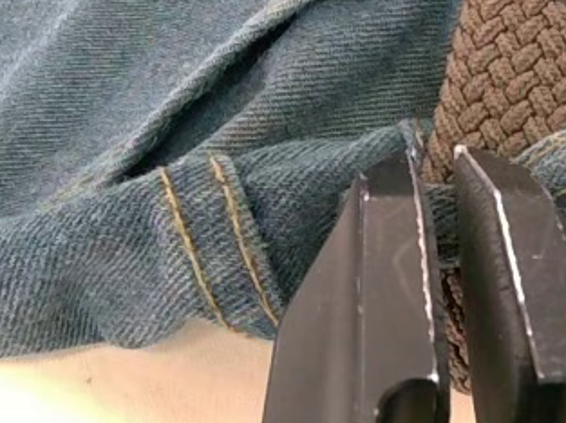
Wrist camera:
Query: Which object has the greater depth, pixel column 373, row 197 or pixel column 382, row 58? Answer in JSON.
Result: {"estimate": "pixel column 382, row 58"}
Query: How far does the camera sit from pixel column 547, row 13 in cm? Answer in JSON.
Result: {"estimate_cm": 9.2}
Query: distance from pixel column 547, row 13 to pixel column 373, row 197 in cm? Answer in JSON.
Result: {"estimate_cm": 4.1}
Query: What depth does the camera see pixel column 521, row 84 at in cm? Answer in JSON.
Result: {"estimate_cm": 9.1}
